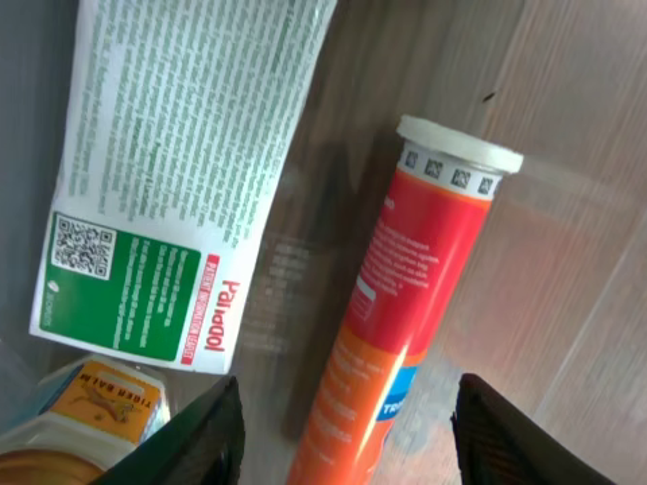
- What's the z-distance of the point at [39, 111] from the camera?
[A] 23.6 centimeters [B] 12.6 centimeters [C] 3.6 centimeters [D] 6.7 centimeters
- [B]
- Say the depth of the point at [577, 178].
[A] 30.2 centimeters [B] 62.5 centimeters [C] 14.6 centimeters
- [C]
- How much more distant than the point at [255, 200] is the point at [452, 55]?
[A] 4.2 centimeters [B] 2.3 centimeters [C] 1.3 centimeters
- [B]
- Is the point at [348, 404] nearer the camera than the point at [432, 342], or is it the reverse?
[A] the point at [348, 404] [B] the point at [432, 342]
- [A]
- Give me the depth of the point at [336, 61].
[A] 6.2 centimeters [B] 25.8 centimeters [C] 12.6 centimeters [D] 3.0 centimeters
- [C]
